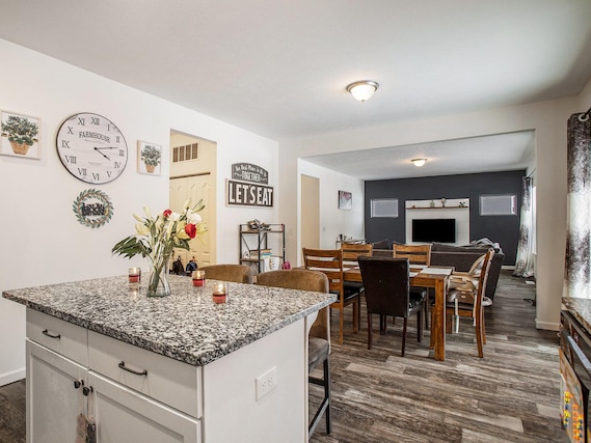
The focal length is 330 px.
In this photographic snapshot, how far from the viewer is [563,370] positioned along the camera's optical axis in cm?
163

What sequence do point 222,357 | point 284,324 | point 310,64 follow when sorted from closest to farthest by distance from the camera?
point 222,357, point 284,324, point 310,64

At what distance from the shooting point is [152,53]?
2756 mm

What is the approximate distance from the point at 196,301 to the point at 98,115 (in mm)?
2500

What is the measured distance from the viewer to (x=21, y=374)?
8.37 ft

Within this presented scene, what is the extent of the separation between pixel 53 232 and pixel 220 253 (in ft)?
6.96

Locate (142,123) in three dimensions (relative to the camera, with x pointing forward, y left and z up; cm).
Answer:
(352, 164, 105)

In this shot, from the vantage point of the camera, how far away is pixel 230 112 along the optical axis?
4.24m

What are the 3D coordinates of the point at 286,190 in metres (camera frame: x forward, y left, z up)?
(5.66, 0.17, 0.53)

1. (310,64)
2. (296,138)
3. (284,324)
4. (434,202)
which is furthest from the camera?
(434,202)

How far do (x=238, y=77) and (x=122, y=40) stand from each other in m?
1.04

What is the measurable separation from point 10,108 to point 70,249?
47.3 inches

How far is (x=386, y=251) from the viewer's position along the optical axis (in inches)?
195

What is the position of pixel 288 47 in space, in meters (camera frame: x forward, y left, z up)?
(2.68, 0.06, 1.40)

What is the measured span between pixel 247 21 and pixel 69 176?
2007mm

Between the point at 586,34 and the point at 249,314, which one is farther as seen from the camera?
the point at 586,34

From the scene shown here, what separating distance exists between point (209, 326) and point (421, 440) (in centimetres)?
154

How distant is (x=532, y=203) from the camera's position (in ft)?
25.5

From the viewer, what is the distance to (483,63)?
301 cm

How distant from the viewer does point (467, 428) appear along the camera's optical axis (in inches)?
79.6

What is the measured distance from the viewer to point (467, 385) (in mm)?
2555

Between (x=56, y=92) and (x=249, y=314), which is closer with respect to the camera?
(x=249, y=314)

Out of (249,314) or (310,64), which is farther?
(310,64)
